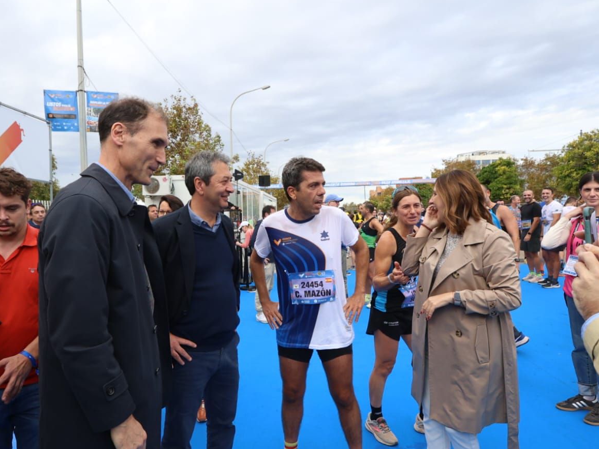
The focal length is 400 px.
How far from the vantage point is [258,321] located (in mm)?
6589

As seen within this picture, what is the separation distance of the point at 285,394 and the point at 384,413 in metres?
1.30

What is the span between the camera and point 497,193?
148 ft

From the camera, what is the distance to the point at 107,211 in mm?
1378

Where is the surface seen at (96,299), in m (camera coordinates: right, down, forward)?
(-0.66, 0.24, 1.25)

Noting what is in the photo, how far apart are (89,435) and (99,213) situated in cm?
77

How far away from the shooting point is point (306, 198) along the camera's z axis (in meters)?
2.61

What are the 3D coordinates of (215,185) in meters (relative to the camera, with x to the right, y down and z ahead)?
(-0.49, -0.22, 2.33)

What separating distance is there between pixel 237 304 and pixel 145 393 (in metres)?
1.07

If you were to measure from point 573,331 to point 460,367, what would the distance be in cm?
205

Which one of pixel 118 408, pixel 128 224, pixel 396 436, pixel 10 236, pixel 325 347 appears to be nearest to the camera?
pixel 118 408

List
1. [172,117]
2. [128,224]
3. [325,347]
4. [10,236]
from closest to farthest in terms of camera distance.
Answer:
[128,224] → [10,236] → [325,347] → [172,117]

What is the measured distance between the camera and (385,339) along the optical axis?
3176mm

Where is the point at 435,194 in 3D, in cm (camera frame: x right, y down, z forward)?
(83, -18, 254)

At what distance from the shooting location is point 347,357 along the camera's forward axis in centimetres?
256

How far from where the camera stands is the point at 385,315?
3208 mm

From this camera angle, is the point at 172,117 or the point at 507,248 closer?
the point at 507,248

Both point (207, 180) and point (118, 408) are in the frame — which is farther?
point (207, 180)

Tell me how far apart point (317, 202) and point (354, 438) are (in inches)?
60.0

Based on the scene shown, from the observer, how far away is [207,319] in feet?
7.38

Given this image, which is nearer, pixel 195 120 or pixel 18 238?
pixel 18 238

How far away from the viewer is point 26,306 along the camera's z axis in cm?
191

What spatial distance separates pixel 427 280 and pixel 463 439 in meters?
0.87
